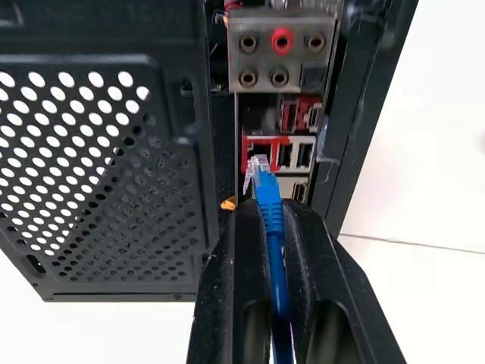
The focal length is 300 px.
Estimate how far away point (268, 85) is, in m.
0.112
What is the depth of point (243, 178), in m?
0.139
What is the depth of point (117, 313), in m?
0.198
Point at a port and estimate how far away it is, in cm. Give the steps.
Position in the image: (305, 148)
Edge pixels: (303, 167), (306, 143)
Size in the image = √((306 − 303)² + (167 − 143)²) = 24 px
Actual size ≈ 1.1 cm
Distance from the camera = focal length × actual size / size in the image = 300 × 1.1 / 24 = 13.8 cm
